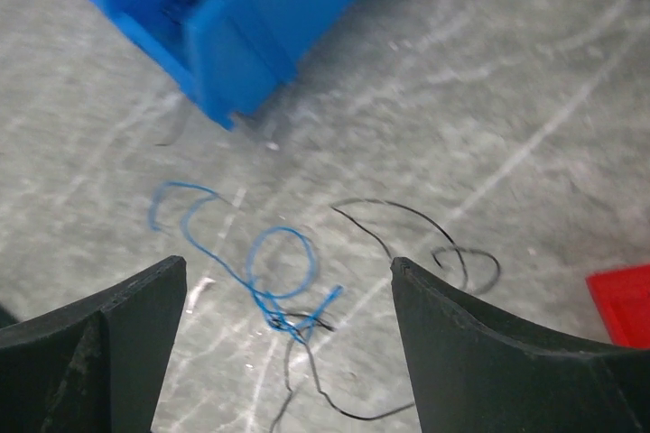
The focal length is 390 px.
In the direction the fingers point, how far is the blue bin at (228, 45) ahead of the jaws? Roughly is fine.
around 17 cm
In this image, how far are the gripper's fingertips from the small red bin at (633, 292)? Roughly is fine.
around 17 cm
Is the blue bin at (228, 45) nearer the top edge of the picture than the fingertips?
yep
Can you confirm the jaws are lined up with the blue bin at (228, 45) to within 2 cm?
nope
